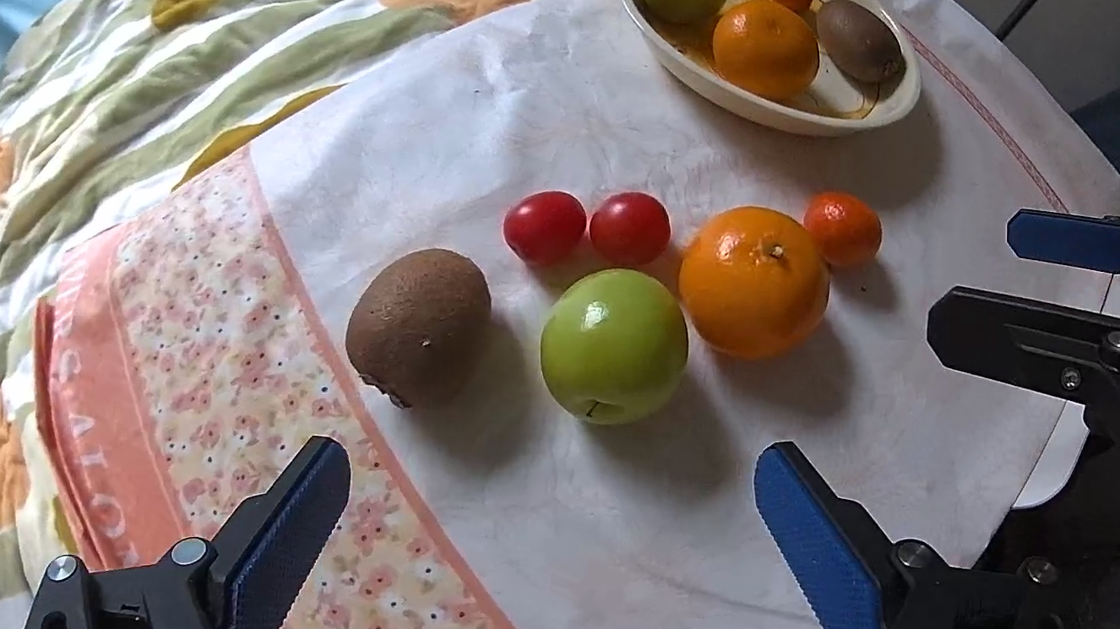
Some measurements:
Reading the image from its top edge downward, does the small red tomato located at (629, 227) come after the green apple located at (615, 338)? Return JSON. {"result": "no"}
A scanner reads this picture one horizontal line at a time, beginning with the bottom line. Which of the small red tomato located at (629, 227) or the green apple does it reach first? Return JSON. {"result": "the green apple"}
